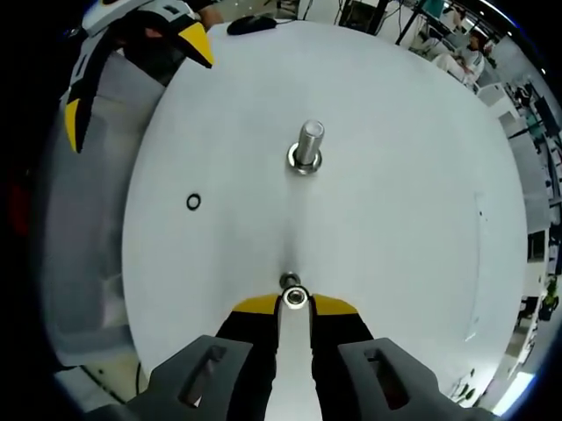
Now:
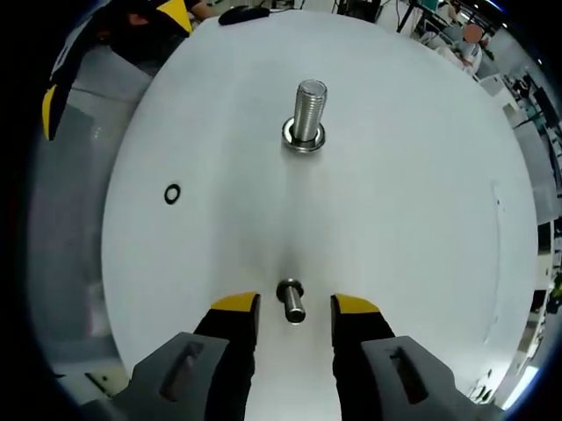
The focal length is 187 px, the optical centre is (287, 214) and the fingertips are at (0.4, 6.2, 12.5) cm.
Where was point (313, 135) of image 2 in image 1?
[311, 160]
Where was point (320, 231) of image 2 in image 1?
[314, 239]
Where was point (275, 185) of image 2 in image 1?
[279, 199]
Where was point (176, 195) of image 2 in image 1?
[197, 203]
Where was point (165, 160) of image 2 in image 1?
[183, 170]
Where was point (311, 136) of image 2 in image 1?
[310, 161]
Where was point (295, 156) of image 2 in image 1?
[296, 175]
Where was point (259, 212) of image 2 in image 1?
[266, 222]
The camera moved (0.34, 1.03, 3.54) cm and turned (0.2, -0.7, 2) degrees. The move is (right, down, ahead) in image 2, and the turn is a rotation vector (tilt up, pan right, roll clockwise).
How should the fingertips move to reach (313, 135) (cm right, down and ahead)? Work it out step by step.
Match in image 1: (311, 160)
Lens distortion: too large to triangulate
Depth ~ 13.2 cm
Right of the camera ~ 1.9 cm
Down from the camera ~ -6.0 cm
Offset = (right, down, depth) - fingertips = (1.9, -6.0, 13.2) - (0.4, 6.2, 12.5) = (1.5, -12.2, 0.7) cm
Would closing now pinch that exact spot? no
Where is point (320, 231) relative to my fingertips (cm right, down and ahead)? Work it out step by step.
Match in image 1: (314, 239)
Lens distortion: small
Without the rotation = (314, 239) rotated by (-0.2, 0.7, -2) degrees = (317, 239)
Disparity in y = 239 - 231 = 8 px, too small to triangulate
Depth ~ 14.3 cm
Right of the camera = (x - centre x) * depth / focal length = (320 - 287) * 14.3 / 187 = 2.5 cm
Down from the camera = (y - centre y) * depth / focal length = (231 - 214) * 14.3 / 187 = 1.3 cm
Offset = (right, down, depth) - fingertips = (2.5, 1.3, 14.3) - (0.4, 6.2, 12.5) = (2.1, -4.9, 1.8) cm
Would closing now pinch that exact spot? no
